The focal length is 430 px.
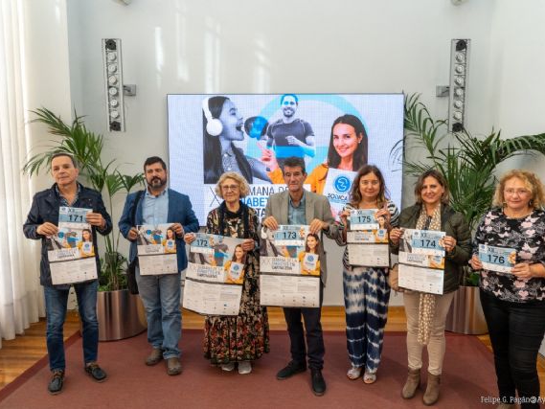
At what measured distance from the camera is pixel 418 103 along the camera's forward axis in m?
4.56

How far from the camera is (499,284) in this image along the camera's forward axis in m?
2.31

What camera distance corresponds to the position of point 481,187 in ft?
12.4

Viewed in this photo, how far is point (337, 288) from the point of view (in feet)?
15.7

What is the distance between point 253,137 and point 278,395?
2625 mm

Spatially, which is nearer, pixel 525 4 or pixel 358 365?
pixel 358 365

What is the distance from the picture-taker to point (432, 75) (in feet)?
14.8

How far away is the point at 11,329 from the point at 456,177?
13.9ft

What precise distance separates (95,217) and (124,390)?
1.21 m

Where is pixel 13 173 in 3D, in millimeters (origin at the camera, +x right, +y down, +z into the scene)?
(-2380, -282, 4035)

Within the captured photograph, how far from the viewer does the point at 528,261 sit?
2224 millimetres

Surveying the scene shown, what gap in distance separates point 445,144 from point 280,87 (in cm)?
189

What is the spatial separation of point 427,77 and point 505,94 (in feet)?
2.55

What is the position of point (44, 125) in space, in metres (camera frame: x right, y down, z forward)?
(-2.23, -0.77, 4.27)

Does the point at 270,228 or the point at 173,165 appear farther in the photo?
the point at 173,165

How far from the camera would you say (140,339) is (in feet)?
12.9

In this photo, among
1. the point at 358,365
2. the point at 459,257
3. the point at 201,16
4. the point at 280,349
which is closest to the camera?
the point at 459,257

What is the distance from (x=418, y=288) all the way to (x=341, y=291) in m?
2.24

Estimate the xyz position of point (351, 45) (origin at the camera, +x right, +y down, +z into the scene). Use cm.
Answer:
(83, -168, 451)

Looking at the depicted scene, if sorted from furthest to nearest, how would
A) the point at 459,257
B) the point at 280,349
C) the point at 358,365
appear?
1. the point at 280,349
2. the point at 358,365
3. the point at 459,257

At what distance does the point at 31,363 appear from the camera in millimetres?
3466

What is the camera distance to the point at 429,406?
8.96ft

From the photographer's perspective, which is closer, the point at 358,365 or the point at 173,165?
the point at 358,365
